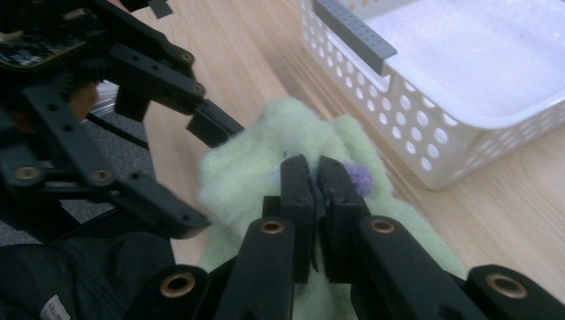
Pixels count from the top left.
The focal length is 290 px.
### How far off is the white perforated basket at <412, 126> from whoever took this picture in cm? Round it. Number only.
18

### Is the point at <239, 202> at a shallower depth than the point at <151, 262>?
yes

### What's the depth to the point at <385, 80> in cm? Round it. Number only.
18

### please estimate depth for the point at <273, 250>
I need it in cm. Round it. Number only.
6

### The point at <509, 59> vs the point at <149, 259>, which is nearer the lens?
point at <509, 59>

### What's the range from the camera to the point at <124, 144> in cm? Round it. Number only.
107

### In three-dimensional space, how far apart are the white perforated basket at <412, 126> and the point at <509, 59> in cm? Round it. Number only.
16

### Length of the straight line joining the point at <149, 259> and the point at <273, 250> in cm? Round it. Number only.
29

